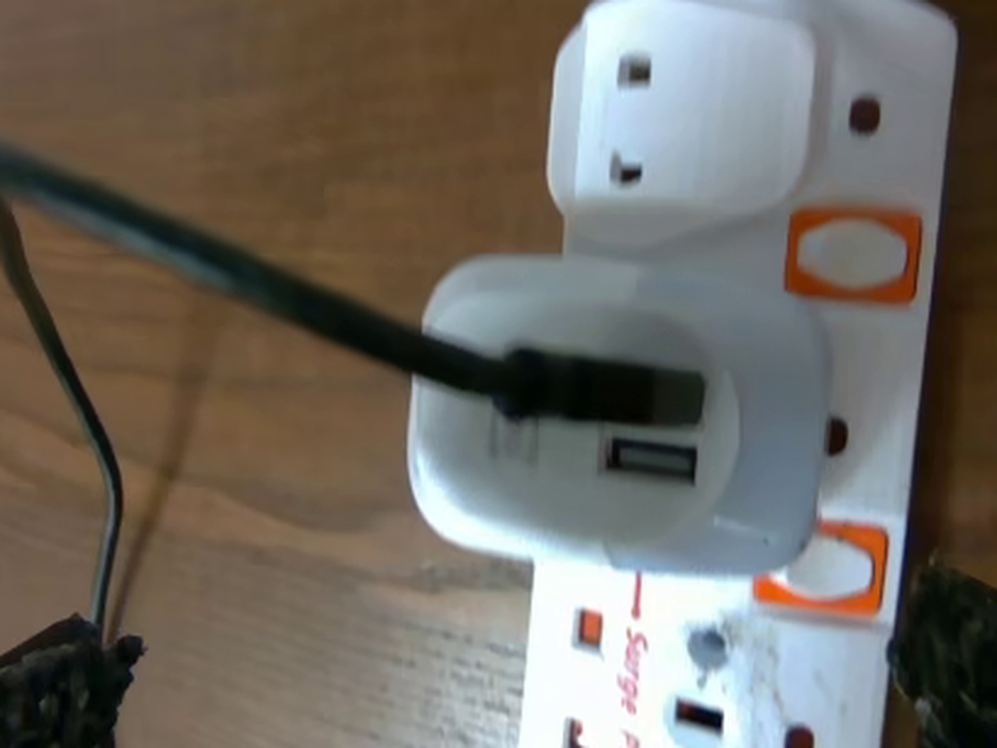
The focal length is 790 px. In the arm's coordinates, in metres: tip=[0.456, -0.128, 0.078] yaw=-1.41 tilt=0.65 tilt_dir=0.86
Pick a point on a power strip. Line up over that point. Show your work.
Power strip: pixel (754, 101)
Spot straight below the gripper: (617, 575)
Error right in the image ≈ 0.026 m
Error up in the image ≈ 0.085 m
Image right, in the arm's axes = (cos(yaw), sin(yaw)) = (cos(-1.41), sin(-1.41)) = (0.160, -0.987)
Image up, in the arm's axes = (-sin(yaw), cos(yaw)) = (0.987, 0.160)
Move = error right × image right + error up × image up = 0.026 × (0.160, -0.987) + 0.085 × (0.987, 0.160) = (0.088, -0.012) m
Target = tip + move = (0.456, -0.128) + (0.088, -0.012) = (0.544, -0.140) m
Distance to move = √(0.088² + (-0.012)²) = 0.089 m
Lined up to begin with (within 0.02 m)? 0.089 ≥ 0.02, so no
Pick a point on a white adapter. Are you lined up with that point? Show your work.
White adapter: pixel (630, 498)
Spot straight below the gripper: (617, 575)
Error right in the image ≈ 0.011 m
Error up in the image ≈ 0.018 m
Image right, in the arm's axes = (cos(yaw), sin(yaw)) = (cos(-1.41), sin(-1.41)) = (0.160, -0.987)
Image up, in the arm's axes = (-sin(yaw), cos(yaw)) = (0.987, 0.160)
Move = error right × image right + error up × image up = 0.011 × (0.160, -0.987) + 0.018 × (0.987, 0.160) = (0.020, -0.008) m
Target = tip + move = (0.456, -0.128) + (0.020, -0.008) = (0.476, -0.136) m
Distance to move = √(0.020² + (-0.008)²) = 0.022 m
Lined up (within 0.02 m)? 0.022 ≥ 0.02, so no
